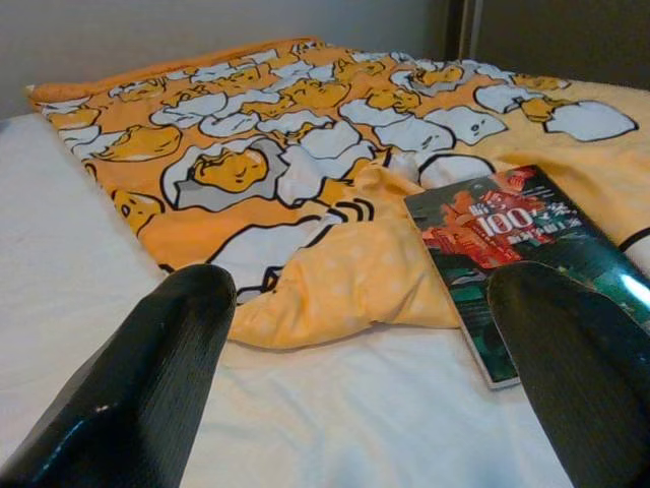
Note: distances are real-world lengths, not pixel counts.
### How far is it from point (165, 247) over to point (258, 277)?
118 mm

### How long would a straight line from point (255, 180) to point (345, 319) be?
275 mm

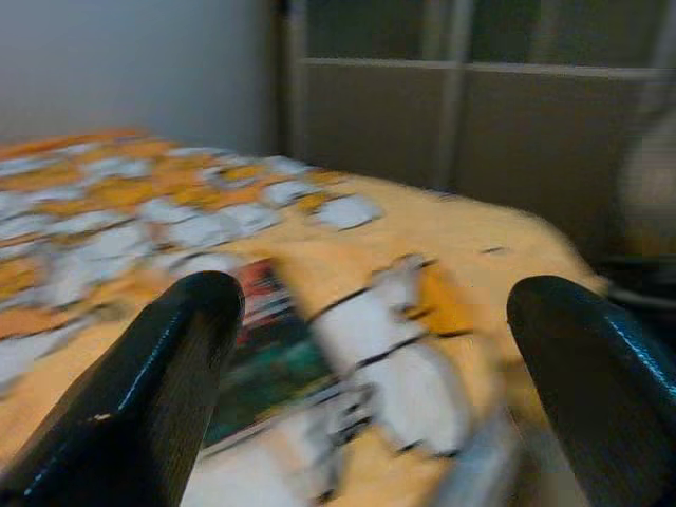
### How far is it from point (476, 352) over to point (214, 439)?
230 mm

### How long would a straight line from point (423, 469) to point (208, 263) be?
324 mm

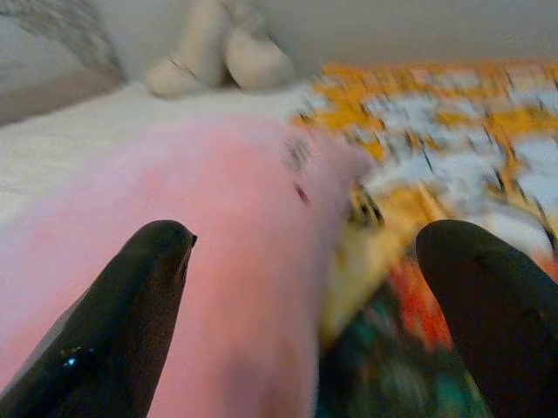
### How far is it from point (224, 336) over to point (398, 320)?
164 mm

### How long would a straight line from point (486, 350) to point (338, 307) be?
222 mm

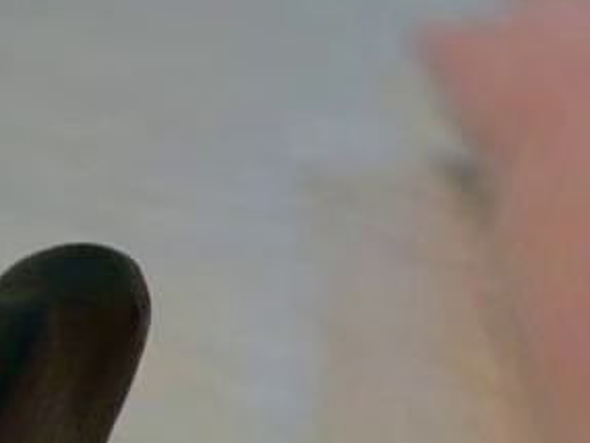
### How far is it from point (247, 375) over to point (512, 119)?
158 mm

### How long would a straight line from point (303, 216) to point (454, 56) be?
122 mm

